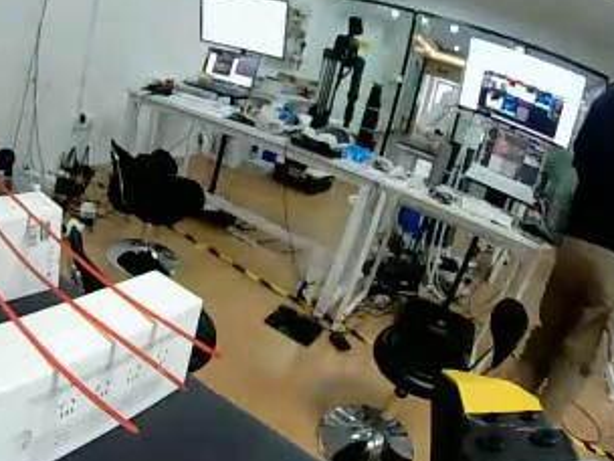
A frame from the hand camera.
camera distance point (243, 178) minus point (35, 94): 1.69 m
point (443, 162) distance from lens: 1.84 m
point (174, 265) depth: 2.10 m
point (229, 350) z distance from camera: 1.66 m
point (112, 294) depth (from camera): 0.32 m
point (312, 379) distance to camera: 1.66 m
